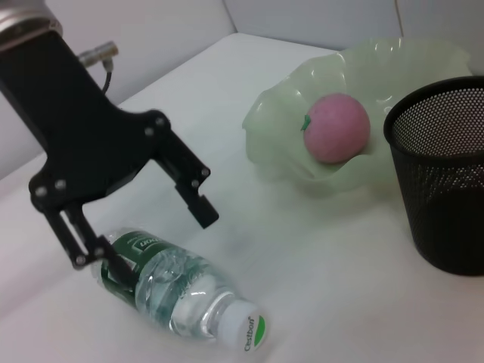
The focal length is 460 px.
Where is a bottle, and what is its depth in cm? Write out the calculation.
Location: (174, 295)
Edges: (164, 327), (201, 257)
Size in the image = sqrt((201 - 164)^2 + (327 - 257)^2) = 79 px
True size: about 5.6 cm
Distance = focal length * true size / size in the image = 460 * 5.6 / 79 = 32.6 cm
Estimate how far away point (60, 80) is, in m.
0.27
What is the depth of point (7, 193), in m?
0.70
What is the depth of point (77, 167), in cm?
27.2
